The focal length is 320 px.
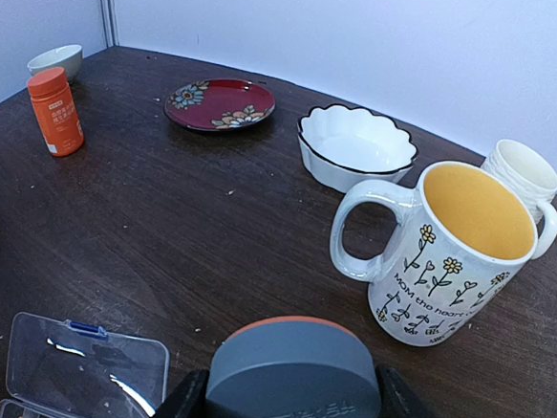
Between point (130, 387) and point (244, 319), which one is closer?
point (130, 387)

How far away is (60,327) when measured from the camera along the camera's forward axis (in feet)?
0.69

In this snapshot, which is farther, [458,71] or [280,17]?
[280,17]

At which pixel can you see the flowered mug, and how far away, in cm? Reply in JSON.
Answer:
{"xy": [455, 263], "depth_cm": 15.4}

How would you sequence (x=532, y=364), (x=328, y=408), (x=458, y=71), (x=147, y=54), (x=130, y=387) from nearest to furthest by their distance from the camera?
(x=328, y=408), (x=130, y=387), (x=532, y=364), (x=458, y=71), (x=147, y=54)

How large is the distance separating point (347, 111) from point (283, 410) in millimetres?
378

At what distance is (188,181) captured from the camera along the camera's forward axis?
342 millimetres

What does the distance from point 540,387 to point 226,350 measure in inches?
11.63

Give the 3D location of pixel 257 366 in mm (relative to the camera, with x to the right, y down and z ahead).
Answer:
(-5, 37, 70)

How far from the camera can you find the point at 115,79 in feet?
1.74

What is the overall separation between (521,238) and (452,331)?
84 millimetres

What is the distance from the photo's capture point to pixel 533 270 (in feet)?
0.94

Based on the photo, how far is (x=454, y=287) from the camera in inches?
6.41

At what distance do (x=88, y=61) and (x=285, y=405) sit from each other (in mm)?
795

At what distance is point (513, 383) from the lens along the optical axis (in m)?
0.20

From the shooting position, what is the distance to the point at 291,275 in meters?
0.27

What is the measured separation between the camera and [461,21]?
0.37 meters

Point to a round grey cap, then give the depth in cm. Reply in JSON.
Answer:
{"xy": [292, 373], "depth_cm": 7.1}

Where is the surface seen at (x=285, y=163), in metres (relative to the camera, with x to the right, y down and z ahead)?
(0.008, -0.053, 0.375)

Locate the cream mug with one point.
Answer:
(520, 172)
